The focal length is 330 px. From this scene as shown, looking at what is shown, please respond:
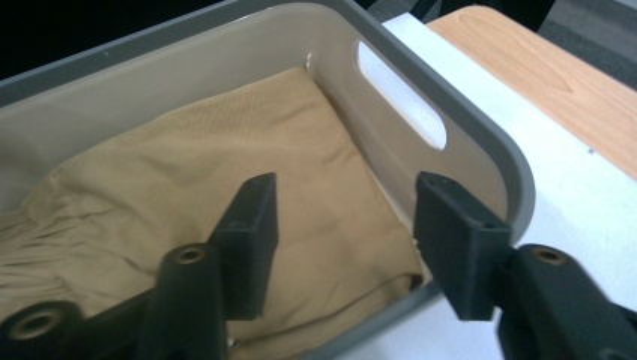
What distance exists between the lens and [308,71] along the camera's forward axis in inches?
9.22

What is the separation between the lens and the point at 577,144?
22.1 centimetres

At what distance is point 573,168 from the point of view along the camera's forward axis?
8.32 inches

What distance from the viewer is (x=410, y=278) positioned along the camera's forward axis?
0.171 m

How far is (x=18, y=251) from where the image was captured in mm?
166

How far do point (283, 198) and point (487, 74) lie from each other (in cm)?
20.3

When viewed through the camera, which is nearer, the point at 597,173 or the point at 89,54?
the point at 89,54

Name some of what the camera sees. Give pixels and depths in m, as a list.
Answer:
- tan cloth [187, 186]: 0.187 m

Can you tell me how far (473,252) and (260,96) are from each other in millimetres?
178

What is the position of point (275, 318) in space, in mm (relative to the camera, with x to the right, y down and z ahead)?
(-20, 65, 151)

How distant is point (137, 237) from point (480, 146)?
0.168 metres

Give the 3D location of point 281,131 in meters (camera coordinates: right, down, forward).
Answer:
(-0.024, -0.031, 0.213)

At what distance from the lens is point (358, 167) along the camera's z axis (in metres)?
0.208

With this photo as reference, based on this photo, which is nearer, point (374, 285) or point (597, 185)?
point (374, 285)

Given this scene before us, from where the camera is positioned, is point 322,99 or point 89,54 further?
point 322,99

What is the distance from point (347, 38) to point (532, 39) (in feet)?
0.763

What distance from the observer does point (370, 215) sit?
191 millimetres

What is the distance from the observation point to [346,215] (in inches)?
7.46
